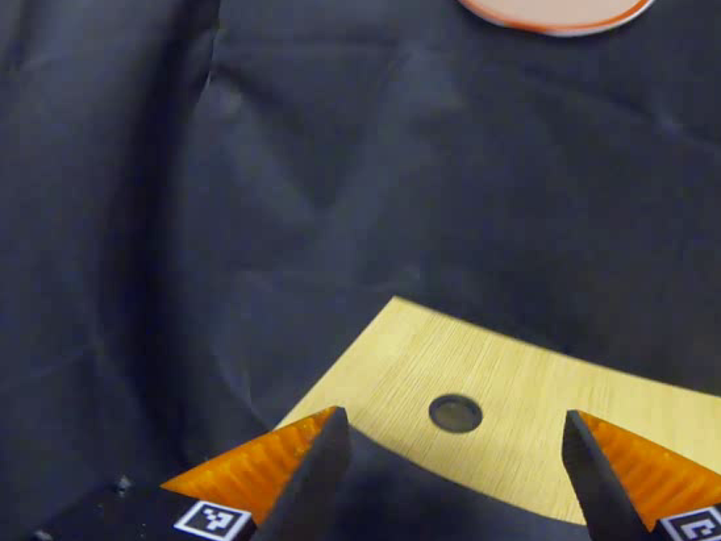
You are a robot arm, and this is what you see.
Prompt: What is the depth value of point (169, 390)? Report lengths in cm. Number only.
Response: 74

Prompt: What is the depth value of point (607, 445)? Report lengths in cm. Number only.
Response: 11

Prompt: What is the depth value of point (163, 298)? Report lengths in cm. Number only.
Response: 66

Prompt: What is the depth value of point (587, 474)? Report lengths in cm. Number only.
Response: 10

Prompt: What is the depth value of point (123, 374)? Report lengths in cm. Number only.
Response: 63

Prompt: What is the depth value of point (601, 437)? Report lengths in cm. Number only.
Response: 11

